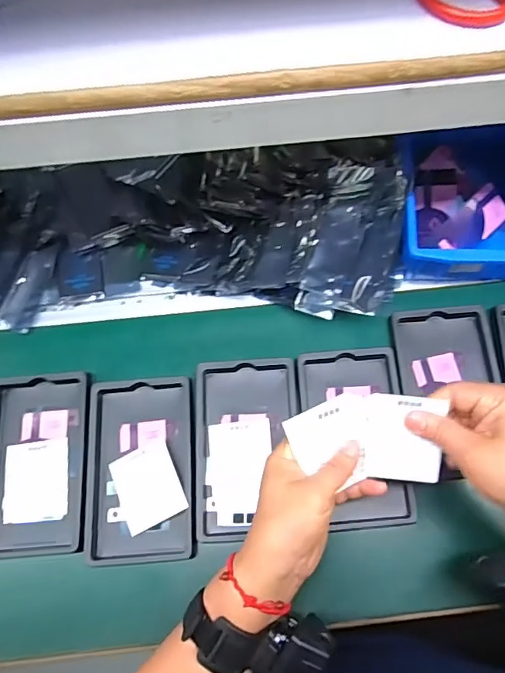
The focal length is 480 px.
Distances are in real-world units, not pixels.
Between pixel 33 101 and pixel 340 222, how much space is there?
26.9cm

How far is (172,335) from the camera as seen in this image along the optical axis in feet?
1.700

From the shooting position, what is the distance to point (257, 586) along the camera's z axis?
0.315 metres

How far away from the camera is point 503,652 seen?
20.00 inches

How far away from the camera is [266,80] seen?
295 millimetres

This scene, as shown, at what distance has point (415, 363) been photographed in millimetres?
448

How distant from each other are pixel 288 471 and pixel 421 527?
171mm

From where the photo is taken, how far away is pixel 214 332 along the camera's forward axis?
51.8 centimetres

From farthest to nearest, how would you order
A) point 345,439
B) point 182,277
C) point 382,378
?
point 182,277, point 382,378, point 345,439

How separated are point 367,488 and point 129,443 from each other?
0.727 feet

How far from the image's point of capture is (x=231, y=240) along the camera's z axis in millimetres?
495

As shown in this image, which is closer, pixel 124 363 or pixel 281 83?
pixel 281 83

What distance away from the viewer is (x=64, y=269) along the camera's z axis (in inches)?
20.33

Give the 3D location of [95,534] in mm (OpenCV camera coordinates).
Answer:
(-134, 172, 420)

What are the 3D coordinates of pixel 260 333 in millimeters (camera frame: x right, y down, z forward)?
(10, -2, 509)

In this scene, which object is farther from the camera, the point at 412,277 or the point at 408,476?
the point at 412,277

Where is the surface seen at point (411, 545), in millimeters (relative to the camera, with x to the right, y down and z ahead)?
(148, 195, 424)

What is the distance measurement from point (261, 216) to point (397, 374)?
207 mm

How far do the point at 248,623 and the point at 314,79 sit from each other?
13.98 inches

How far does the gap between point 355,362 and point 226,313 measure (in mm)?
147

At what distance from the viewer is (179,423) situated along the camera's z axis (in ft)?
1.471

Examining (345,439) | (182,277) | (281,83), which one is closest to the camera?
(281,83)

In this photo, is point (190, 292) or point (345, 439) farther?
point (190, 292)
